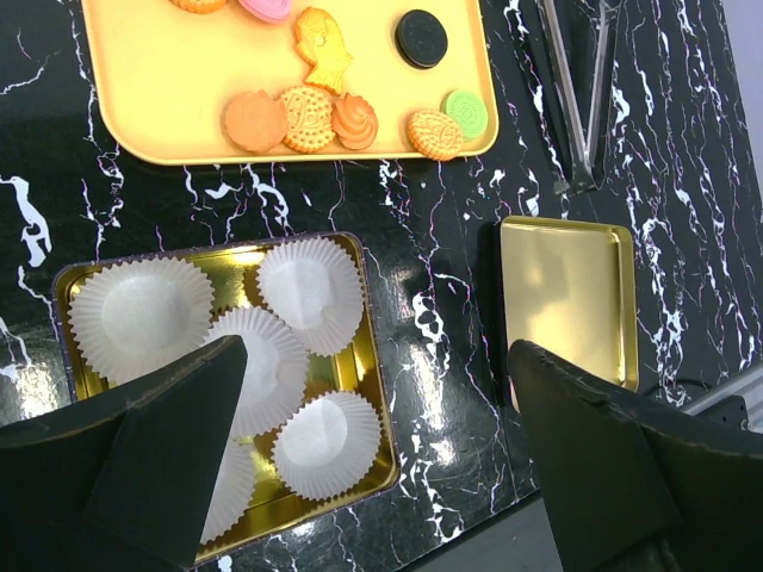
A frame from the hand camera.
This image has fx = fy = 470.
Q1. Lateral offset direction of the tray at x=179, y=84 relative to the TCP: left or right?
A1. Left.

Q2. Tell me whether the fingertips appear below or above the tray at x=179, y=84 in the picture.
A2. Below.

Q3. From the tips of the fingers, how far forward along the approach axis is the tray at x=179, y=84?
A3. 21.8 cm.

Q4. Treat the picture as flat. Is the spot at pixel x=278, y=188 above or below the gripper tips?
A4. Above.

